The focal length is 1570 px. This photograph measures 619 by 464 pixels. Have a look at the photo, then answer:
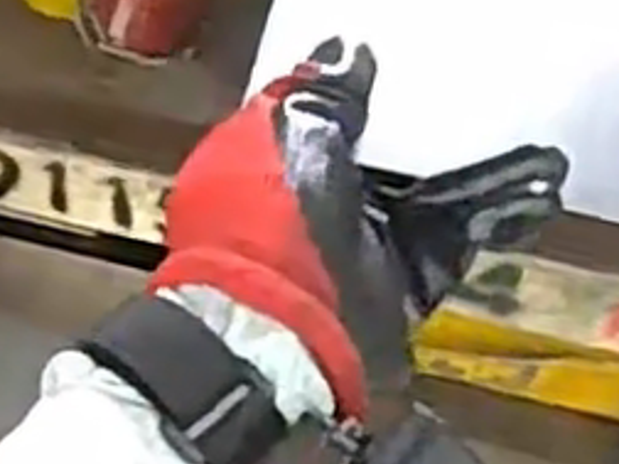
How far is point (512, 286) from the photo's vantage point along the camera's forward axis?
1.918ft

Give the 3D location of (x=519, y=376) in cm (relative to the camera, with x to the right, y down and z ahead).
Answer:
(8.5, 5.9, 65.0)

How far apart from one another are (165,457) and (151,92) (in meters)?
0.26

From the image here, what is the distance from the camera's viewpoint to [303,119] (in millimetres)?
436

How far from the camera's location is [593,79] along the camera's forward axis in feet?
1.66

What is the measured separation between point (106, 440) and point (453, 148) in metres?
0.17

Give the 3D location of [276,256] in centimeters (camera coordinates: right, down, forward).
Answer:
(-0.9, 0.6, 40.6)

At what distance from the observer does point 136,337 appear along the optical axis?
39.0cm

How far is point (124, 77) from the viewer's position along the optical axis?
0.60 metres

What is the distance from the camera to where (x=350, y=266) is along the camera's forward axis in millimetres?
425

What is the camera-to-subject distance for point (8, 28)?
2.077ft

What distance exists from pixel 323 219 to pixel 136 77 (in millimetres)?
202

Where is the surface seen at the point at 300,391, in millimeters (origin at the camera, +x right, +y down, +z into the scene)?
(-2, 39, 390)

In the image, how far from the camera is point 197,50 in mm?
594

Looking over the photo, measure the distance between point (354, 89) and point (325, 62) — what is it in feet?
0.04

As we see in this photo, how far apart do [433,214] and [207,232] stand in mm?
78

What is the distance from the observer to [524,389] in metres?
0.66
